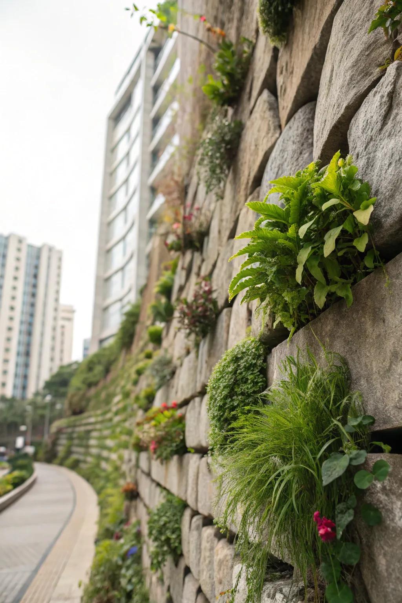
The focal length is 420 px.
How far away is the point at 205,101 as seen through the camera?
530 centimetres

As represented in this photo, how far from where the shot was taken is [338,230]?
54.2 inches

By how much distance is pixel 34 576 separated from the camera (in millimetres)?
6016

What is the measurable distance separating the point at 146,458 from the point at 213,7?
613cm

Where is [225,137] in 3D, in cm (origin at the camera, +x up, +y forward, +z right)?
(144, 365, 22)

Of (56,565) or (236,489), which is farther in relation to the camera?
(56,565)

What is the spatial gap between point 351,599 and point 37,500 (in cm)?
1357

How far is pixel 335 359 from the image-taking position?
154 centimetres

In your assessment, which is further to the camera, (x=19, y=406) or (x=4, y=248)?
(x=4, y=248)

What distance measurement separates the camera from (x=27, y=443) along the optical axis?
4547cm

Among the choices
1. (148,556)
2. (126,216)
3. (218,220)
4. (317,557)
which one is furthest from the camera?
(126,216)

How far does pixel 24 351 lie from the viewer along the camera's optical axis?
77625 mm

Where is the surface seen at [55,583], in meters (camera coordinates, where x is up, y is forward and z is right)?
(-3.90, 5.76, -2.02)

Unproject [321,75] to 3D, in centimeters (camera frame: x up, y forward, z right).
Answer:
(113, 209, 61)

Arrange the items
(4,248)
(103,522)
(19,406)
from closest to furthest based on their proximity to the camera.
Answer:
(103,522) < (19,406) < (4,248)

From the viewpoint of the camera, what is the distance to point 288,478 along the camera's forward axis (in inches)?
53.2

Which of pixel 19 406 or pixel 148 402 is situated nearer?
pixel 148 402

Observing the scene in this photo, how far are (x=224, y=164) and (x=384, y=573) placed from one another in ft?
10.8

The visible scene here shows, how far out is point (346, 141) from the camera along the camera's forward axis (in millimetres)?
1843

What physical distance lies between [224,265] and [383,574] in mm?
2679

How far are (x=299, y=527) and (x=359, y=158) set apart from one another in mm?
1329

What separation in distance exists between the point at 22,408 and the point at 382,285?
2209 inches

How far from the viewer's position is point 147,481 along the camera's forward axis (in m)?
5.97
